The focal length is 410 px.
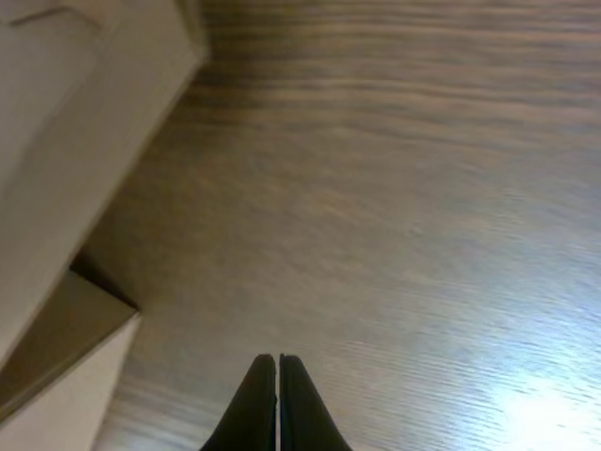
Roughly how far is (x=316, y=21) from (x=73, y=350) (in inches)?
5.93

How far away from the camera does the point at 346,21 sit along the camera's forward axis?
0.456ft

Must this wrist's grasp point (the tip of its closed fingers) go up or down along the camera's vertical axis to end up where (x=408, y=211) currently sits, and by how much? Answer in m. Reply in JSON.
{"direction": "up", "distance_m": 0.040}

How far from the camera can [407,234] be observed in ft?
0.505

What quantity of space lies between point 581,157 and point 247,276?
12.8 cm

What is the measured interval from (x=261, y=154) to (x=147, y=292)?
0.288 feet

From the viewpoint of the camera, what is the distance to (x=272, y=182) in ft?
0.525

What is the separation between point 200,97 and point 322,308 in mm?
98

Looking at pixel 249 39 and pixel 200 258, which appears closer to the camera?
pixel 249 39

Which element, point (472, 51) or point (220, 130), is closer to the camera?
point (472, 51)

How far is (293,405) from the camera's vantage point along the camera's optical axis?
0.068 meters

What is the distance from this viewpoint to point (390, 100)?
0.468ft

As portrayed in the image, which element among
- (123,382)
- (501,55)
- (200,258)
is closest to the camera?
(501,55)

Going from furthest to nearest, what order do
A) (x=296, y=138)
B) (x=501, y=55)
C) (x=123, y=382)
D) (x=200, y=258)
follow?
(x=123, y=382)
(x=200, y=258)
(x=296, y=138)
(x=501, y=55)

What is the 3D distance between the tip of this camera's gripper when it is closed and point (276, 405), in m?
0.013

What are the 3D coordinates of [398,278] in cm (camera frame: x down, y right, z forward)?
(2.1, 3.8, 15.9)

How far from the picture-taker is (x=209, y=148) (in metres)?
0.162

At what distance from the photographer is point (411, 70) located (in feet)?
0.455

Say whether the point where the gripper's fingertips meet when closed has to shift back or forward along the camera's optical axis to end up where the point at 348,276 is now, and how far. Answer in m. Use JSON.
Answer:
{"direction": "forward", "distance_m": 0.069}

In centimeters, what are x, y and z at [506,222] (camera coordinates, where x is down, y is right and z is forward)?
(-0.1, 7.2, 14.5)

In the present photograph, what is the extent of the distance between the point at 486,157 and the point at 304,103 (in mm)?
66

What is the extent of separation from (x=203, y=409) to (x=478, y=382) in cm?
12.7

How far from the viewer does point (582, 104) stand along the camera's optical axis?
0.429ft

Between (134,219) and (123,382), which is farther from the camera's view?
(123,382)

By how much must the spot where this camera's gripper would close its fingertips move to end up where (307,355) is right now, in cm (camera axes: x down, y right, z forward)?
(2.2, 0.8, 8.3)

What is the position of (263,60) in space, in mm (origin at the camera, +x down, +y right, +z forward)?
(-60, -14, 148)

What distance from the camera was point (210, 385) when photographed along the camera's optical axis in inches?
7.66
